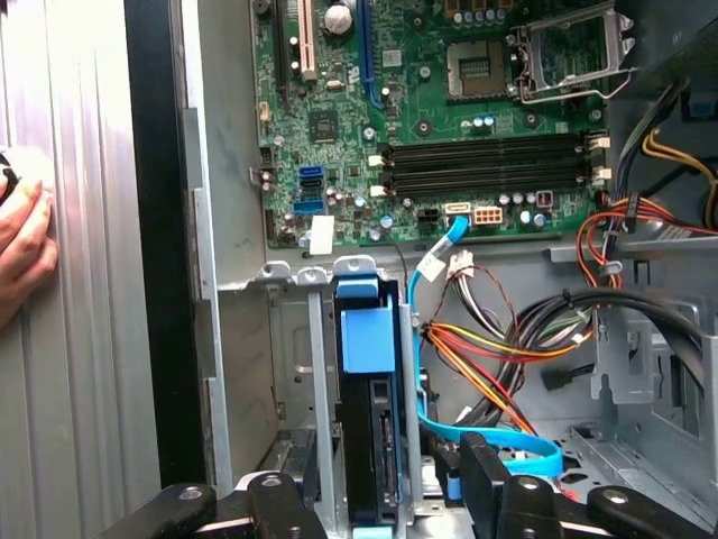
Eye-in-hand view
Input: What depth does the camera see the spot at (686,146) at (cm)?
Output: 31.3 centimetres
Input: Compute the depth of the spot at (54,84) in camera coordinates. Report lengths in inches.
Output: 14.1 inches
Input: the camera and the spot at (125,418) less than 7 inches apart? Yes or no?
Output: no
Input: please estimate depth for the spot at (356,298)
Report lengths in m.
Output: 0.185 metres
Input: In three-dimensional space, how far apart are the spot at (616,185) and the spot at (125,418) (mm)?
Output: 416 millimetres
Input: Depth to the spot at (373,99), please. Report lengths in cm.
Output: 31.8 centimetres
